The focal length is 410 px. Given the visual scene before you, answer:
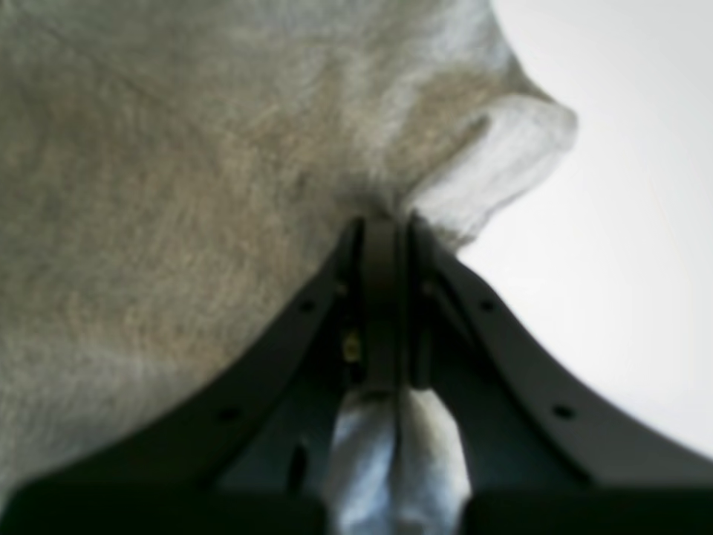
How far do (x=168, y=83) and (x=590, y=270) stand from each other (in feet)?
0.518

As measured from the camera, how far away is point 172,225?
0.427 feet

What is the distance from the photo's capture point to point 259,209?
0.425 ft

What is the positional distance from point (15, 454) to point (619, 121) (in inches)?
8.96

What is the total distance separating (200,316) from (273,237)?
0.032 metres

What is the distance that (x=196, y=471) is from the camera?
51 mm

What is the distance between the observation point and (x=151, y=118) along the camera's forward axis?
0.132m

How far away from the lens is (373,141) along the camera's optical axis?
125 millimetres

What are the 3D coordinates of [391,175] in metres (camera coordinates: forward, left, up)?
(0.121, -0.011, 0.027)

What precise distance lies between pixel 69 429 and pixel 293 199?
0.094 metres

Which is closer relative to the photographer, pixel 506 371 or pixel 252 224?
pixel 506 371

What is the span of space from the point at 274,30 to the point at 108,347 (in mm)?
109

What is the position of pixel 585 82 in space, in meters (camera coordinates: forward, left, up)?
(0.145, -0.087, 0.070)

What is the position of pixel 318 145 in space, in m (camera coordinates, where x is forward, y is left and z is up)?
(0.128, 0.011, 0.038)

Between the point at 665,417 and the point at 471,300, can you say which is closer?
the point at 471,300

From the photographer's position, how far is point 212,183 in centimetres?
13.1

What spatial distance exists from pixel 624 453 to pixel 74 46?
17.0 centimetres

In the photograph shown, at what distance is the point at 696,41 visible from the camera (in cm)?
14.5

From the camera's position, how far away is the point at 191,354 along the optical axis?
0.419 ft

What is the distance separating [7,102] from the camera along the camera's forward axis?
13.1cm
